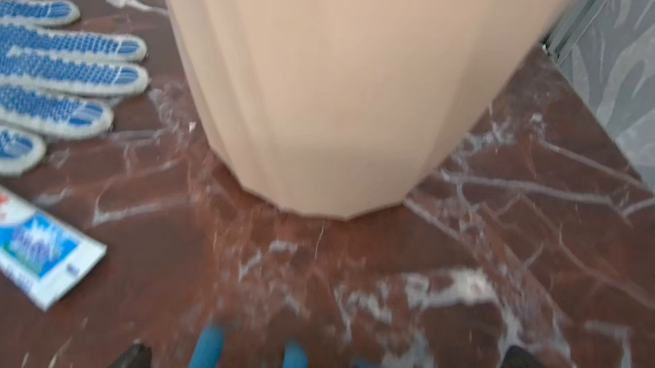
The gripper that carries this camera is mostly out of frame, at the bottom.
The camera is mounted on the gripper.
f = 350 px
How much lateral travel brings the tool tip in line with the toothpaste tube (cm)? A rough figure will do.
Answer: 12 to the left
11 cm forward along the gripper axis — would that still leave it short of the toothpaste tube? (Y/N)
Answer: N
